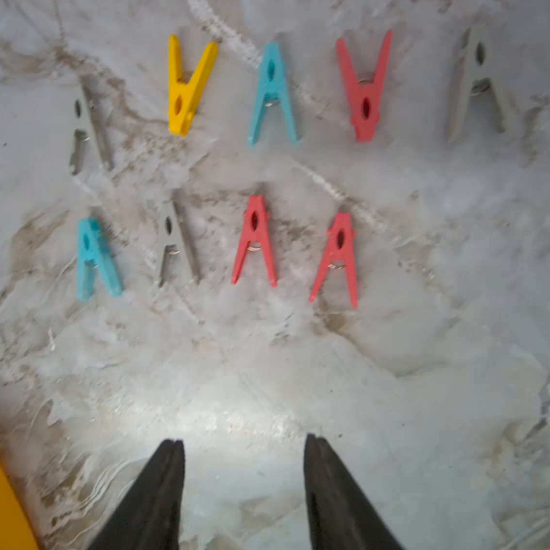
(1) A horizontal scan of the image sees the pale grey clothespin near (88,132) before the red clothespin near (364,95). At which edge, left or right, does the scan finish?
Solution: right
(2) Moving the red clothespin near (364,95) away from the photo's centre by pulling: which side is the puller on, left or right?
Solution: right
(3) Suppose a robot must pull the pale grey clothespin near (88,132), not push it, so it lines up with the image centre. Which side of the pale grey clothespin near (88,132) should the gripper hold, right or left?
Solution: right
